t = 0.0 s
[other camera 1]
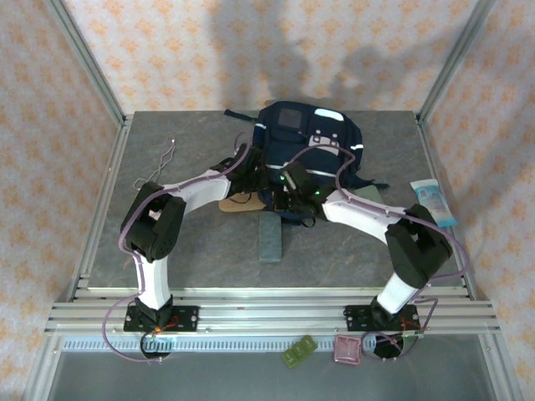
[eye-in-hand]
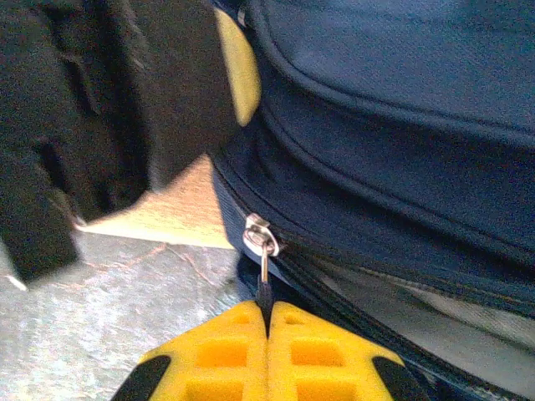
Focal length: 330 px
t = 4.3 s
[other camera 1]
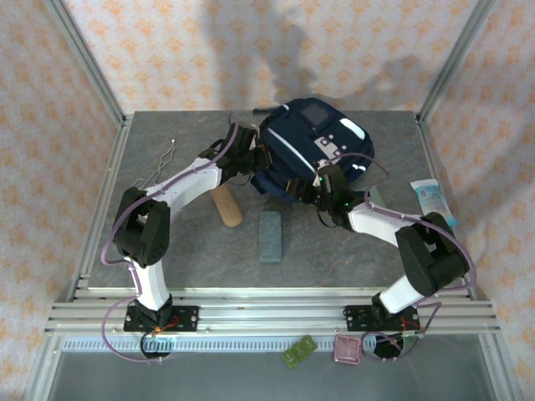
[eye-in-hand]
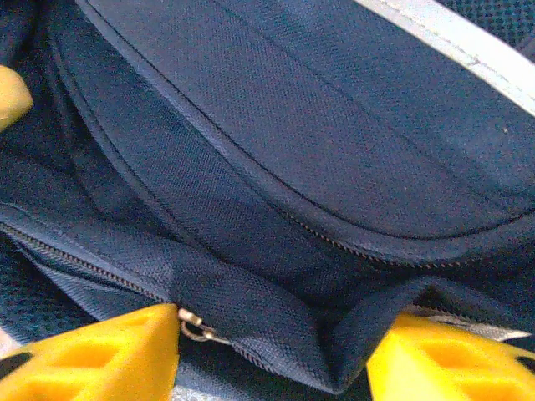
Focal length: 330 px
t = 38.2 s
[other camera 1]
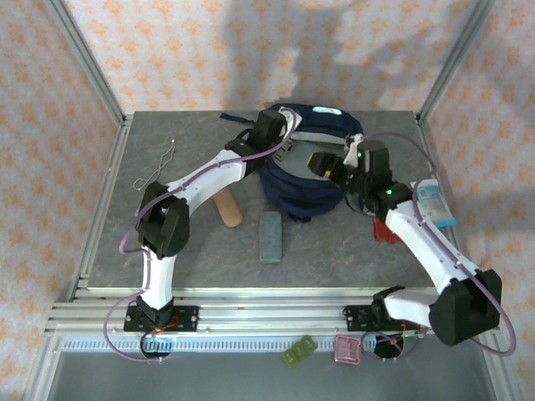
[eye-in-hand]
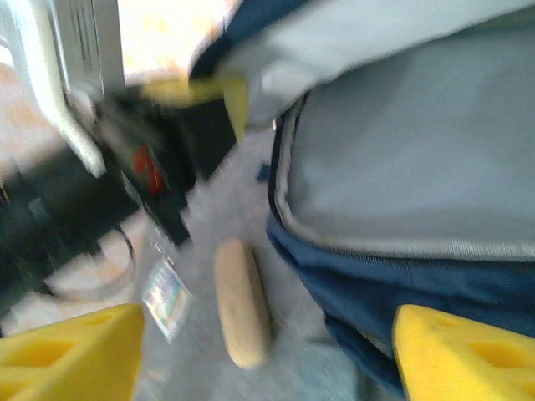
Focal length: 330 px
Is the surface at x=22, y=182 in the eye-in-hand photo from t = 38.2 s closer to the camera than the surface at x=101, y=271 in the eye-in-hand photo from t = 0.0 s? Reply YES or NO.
YES
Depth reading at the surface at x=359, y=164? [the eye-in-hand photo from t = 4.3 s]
About 0.086 metres
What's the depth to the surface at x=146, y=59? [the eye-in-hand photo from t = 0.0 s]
About 0.081 metres
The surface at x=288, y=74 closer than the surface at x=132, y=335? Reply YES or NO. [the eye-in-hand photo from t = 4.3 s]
NO
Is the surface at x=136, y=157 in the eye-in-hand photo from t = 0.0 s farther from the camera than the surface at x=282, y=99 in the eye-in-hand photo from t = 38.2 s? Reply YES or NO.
NO
